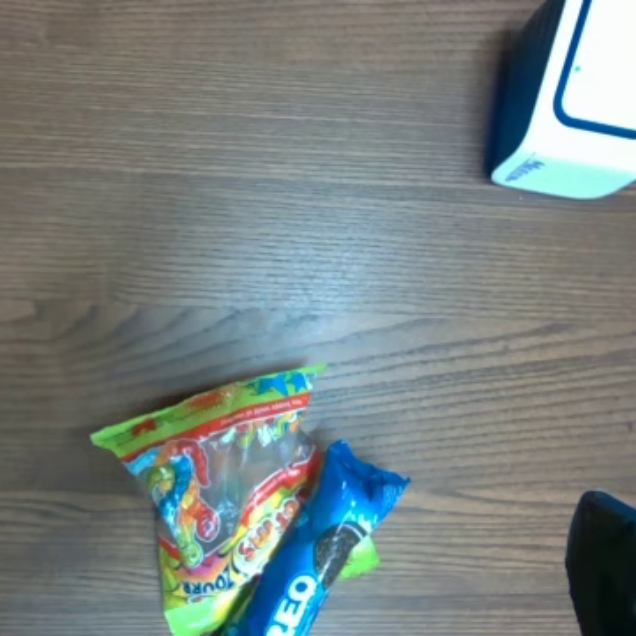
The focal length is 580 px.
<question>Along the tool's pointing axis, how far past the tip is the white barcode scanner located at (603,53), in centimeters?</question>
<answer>The white barcode scanner located at (603,53) is 30 cm ahead.</answer>
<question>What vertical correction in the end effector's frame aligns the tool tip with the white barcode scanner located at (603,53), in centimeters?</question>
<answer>In the gripper's frame, the vertical correction needed to align with the white barcode scanner located at (603,53) is 7 cm up.</answer>
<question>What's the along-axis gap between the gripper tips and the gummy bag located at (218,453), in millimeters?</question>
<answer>191 mm from the fingertips.</answer>
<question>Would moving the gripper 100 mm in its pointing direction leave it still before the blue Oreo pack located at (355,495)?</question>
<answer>Yes</answer>
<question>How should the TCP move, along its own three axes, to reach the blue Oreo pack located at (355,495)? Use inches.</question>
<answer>In the gripper's frame, the offset from the fingertips to the blue Oreo pack located at (355,495) is 2 in right, 7 in down and 7 in forward.</answer>
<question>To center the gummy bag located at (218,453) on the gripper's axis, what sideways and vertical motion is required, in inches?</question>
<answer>To line the gripper up with the gummy bag located at (218,453) in its own frame, it should move 1 in left and 6 in down.</answer>
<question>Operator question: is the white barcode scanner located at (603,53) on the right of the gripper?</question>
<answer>Yes</answer>
